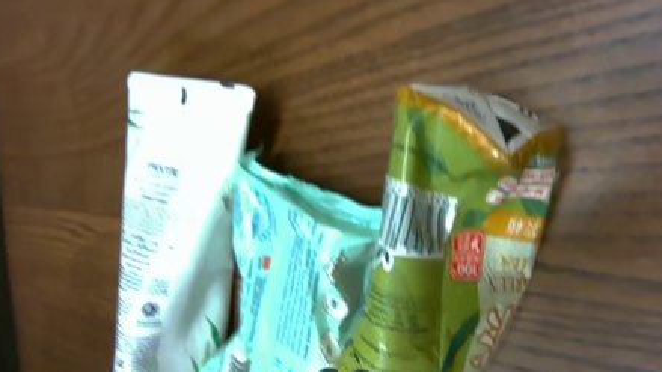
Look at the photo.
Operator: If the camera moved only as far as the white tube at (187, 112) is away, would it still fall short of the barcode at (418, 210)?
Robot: no
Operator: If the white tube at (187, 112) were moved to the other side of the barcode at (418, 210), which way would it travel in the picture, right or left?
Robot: right
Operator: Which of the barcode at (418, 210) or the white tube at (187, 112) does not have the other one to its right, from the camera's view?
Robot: the barcode
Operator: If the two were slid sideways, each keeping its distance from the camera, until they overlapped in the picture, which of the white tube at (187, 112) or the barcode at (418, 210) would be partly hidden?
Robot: the white tube
